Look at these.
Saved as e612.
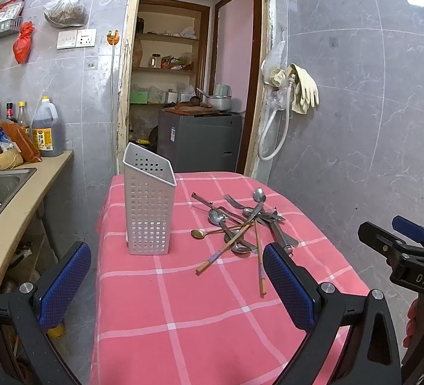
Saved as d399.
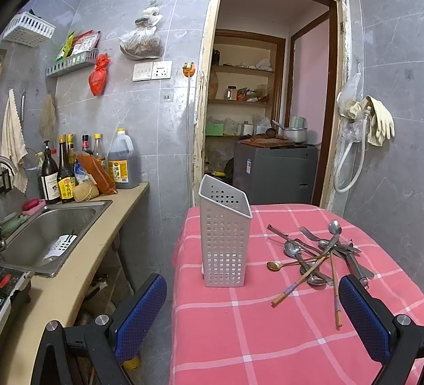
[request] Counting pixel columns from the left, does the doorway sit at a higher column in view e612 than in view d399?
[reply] No
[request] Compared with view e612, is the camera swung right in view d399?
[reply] No
